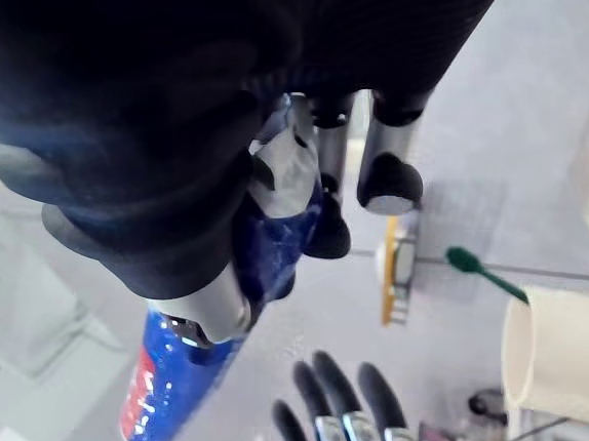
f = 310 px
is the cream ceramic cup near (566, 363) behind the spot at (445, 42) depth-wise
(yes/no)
yes
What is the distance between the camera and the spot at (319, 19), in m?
0.067m
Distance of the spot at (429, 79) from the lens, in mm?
95mm
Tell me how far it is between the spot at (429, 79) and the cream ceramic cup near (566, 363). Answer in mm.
209mm
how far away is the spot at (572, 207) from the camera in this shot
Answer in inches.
20.3in
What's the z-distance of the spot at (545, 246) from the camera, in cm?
57.6cm
